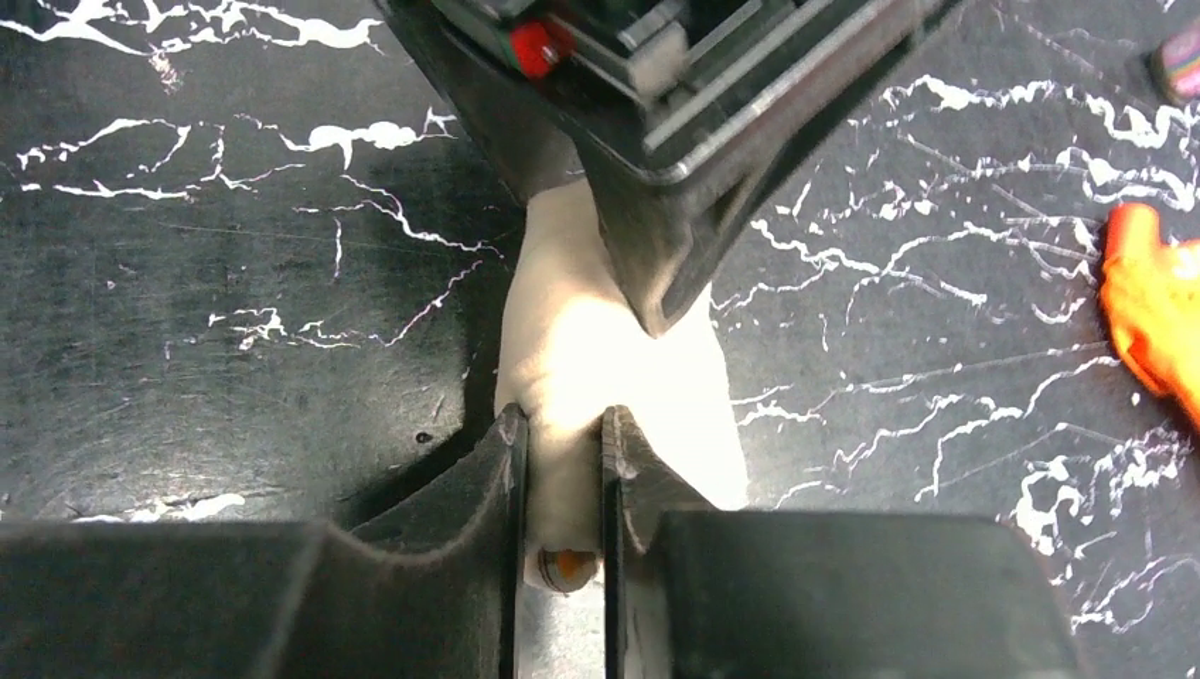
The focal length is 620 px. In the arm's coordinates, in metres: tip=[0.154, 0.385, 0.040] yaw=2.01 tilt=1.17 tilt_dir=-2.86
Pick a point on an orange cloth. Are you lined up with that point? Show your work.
Orange cloth: at (1152, 269)
Spot straight below the gripper: (568, 418)
Error right in the image ≈ 0.304 m
Error up in the image ≈ 0.089 m
Image right, in the arm's axes = (cos(yaw), sin(yaw)) = (cos(2.01), sin(2.01)) = (-0.425, 0.905)
Image up, in the arm's axes = (-sin(yaw), cos(yaw)) = (-0.905, -0.425)
Move = error right * image right + error up * image up = 0.304 * (-0.425, 0.905) + 0.089 * (-0.905, -0.425) = (-0.210, 0.237) m
Target = tip + move = (0.154, 0.385) + (-0.210, 0.237) = (-0.056, 0.622) m
Length of the move = sqrt((-0.210)^2 + 0.237^2) = 0.317 m
Lined up (within 0.02 m)? 0.317 >= 0.02, so no
